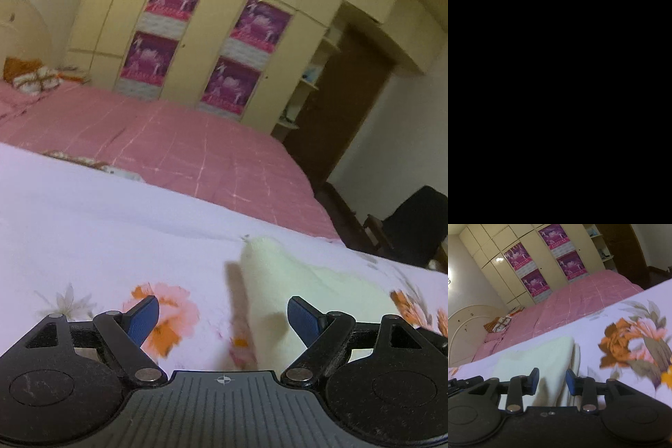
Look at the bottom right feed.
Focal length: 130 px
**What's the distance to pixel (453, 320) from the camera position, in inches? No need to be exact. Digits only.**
50

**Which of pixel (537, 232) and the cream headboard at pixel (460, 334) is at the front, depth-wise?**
cream headboard at pixel (460, 334)

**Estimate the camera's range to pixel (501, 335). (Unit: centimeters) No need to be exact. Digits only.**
156

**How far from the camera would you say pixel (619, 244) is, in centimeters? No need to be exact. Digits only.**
210

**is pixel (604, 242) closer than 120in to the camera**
Yes.

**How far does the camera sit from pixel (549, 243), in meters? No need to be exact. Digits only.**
1.82

